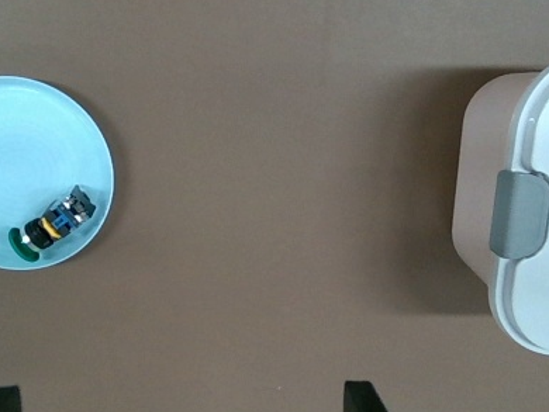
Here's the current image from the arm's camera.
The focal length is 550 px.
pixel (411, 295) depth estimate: 59.4 centimeters.
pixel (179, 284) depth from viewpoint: 55.7 centimeters.
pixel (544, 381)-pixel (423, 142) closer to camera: Pixel (423, 142).
